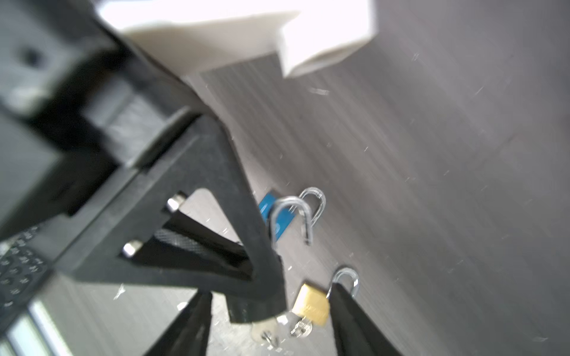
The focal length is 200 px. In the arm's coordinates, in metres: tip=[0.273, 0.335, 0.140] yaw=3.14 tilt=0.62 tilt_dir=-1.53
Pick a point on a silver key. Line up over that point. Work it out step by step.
Silver key: at (262, 331)
Spot straight below the gripper: (269, 294)
Offset right in the image ~ -0.012 m
Offset up in the image ~ -0.080 m
Image right, in the arm's axes = (cos(yaw), sin(yaw)) = (cos(3.14), sin(3.14)) = (-1.000, 0.002)
Image up, in the arm's axes = (-sin(yaw), cos(yaw)) = (-0.002, -1.000)
Move = offset right * image right + offset up * image up = -0.012 * (-1.000, 0.002) + (-0.080) * (-0.002, -1.000) = (0.012, 0.080) m
Target = tip + move = (0.273, 0.335) + (0.012, 0.080) = (0.285, 0.415) m
Length of the move = sqrt(0.012**2 + 0.080**2) = 0.081 m
Lined up already (within 0.02 m)? 0.081 >= 0.02, so no
